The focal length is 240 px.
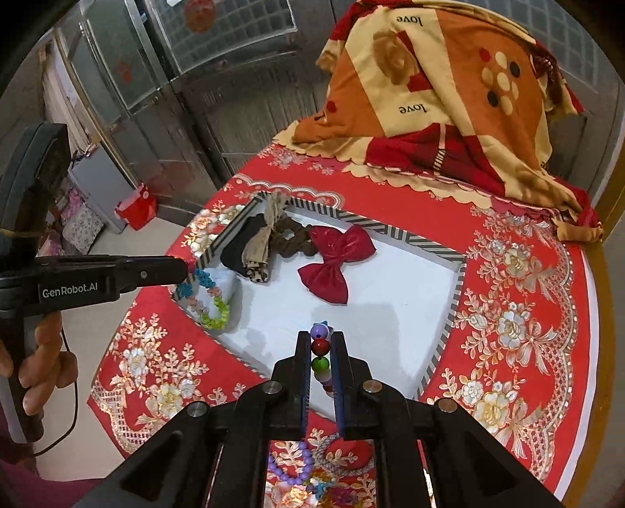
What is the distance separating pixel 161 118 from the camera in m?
0.948

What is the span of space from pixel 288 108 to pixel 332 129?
0.388m

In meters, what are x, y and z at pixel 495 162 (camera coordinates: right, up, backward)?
(0.337, 0.182, -0.337)

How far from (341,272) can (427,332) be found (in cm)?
12.6

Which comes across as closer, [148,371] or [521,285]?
[521,285]

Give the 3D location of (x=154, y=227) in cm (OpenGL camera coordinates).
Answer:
(-151.9, 29.2, -198.1)

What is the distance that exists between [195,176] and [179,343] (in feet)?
4.348

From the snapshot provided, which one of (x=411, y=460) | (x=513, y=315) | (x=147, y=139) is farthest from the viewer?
(x=147, y=139)

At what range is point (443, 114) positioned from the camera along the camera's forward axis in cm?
38.2

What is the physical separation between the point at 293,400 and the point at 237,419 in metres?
0.021

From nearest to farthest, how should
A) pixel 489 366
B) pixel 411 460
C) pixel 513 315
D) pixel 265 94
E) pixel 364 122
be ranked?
pixel 411 460, pixel 489 366, pixel 513 315, pixel 364 122, pixel 265 94

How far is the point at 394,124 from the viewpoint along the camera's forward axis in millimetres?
437

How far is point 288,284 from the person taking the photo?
1.036 feet

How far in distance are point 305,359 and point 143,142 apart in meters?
2.014

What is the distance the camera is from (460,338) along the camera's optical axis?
23.0cm

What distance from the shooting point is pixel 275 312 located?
11.60 inches

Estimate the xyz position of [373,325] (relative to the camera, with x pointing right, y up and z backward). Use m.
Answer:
(0.069, -0.080, -0.260)

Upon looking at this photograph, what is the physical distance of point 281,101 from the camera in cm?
74.8

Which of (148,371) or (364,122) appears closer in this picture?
(148,371)

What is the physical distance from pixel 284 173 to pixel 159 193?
6.847ft

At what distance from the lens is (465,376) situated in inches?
7.99

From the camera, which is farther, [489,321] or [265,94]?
[265,94]

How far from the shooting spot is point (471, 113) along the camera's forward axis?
331 millimetres
